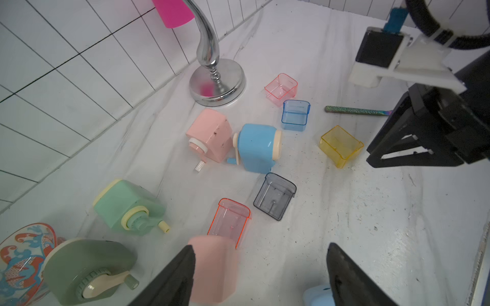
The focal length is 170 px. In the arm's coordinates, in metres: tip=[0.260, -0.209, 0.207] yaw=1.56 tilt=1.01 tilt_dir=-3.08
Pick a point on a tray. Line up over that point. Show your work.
Tray: pixel (229, 221)
Going straight down, the gripper lands at: (268, 258)
Error right in the picture: about -0.064 m
Error up in the picture: about 0.051 m
Picture right, in the arm's axes = (cos(yaw), sin(yaw)) = (cos(1.56), sin(1.56)) = (0.011, 1.000)
Picture up, in the arm's axes = (-sin(yaw), cos(yaw)) = (-1.000, 0.011)
Move = error right * picture right + error up * picture up = -0.064 * (0.011, 1.000) + 0.051 * (-1.000, 0.011) = (-0.052, -0.063) m
New position = tip + move = (0.260, -0.209) + (-0.052, -0.063) = (0.208, -0.272) m
Length of the move = sqrt((-0.052)^2 + (-0.063)^2) = 0.082 m
Lined up already (within 0.02 m)? 0.082 >= 0.02, so no
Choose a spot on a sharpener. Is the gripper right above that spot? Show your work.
Sharpener: pixel (212, 269)
Going straight down, the gripper lands at: (268, 258)
Error right in the picture: about -0.061 m
Error up in the picture: about -0.012 m
Picture right, in the arm's axes = (cos(yaw), sin(yaw)) = (cos(1.56), sin(1.56)) = (0.011, 1.000)
Picture up, in the arm's axes = (-sin(yaw), cos(yaw)) = (-1.000, 0.011)
Move = error right * picture right + error up * picture up = -0.061 * (0.011, 1.000) + (-0.012) * (-1.000, 0.011) = (0.011, -0.061) m
New position = tip + move = (0.260, -0.209) + (0.011, -0.061) = (0.271, -0.270) m
Length of the move = sqrt(0.011^2 + (-0.061)^2) = 0.062 m
Lined up (within 0.02 m)? 0.062 >= 0.02, so no
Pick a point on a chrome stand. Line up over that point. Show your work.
Chrome stand: pixel (217, 82)
Going straight down, the gripper lands at: (268, 258)
Error right in the picture: about -0.107 m
Error up in the picture: about 0.354 m
Picture right, in the arm's axes = (cos(yaw), sin(yaw)) = (cos(1.56), sin(1.56)) = (0.011, 1.000)
Picture up, in the arm's axes = (-sin(yaw), cos(yaw)) = (-1.000, 0.011)
Move = error right * picture right + error up * picture up = -0.107 * (0.011, 1.000) + 0.354 * (-1.000, 0.011) = (-0.355, -0.103) m
New position = tip + move = (0.260, -0.209) + (-0.355, -0.103) = (-0.095, -0.312) m
Length of the move = sqrt((-0.355)^2 + (-0.103)^2) = 0.370 m
Lined up already (within 0.02 m)? 0.370 >= 0.02, so no
